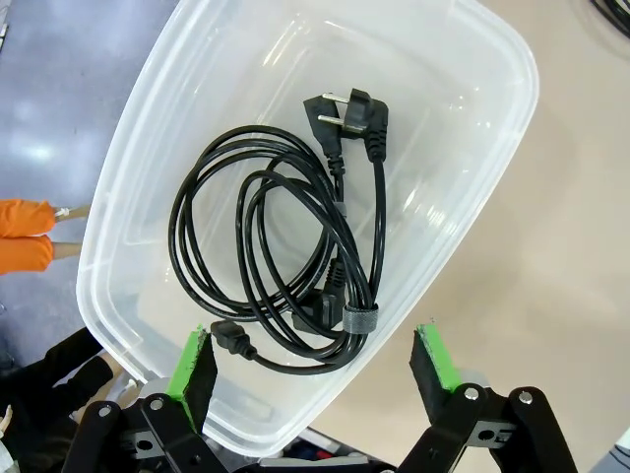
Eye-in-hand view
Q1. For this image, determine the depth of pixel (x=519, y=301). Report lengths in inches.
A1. Approx. 10.7 inches

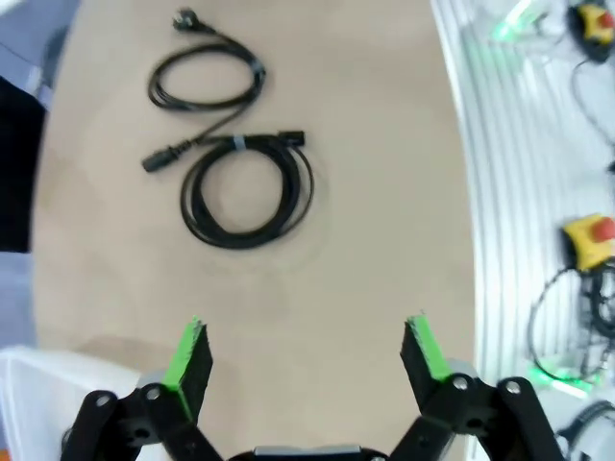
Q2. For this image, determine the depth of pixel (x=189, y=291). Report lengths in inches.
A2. Approx. 15.0 inches

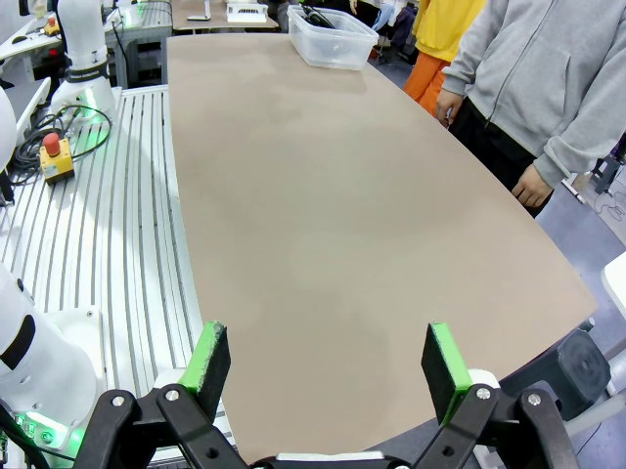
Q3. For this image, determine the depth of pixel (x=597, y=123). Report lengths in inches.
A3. Approx. 23.7 inches

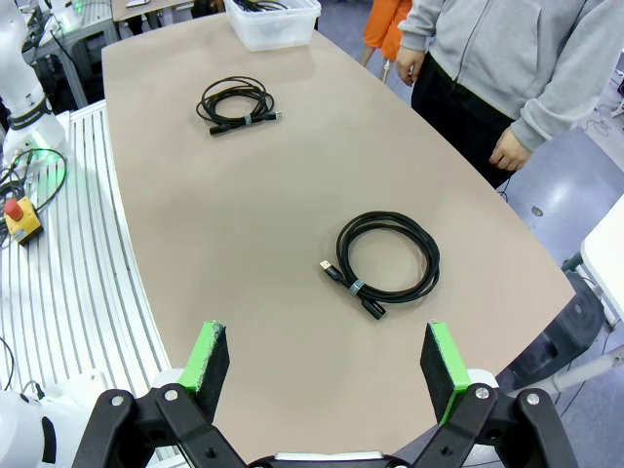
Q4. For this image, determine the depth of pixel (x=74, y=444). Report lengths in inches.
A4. Approx. 13.2 inches

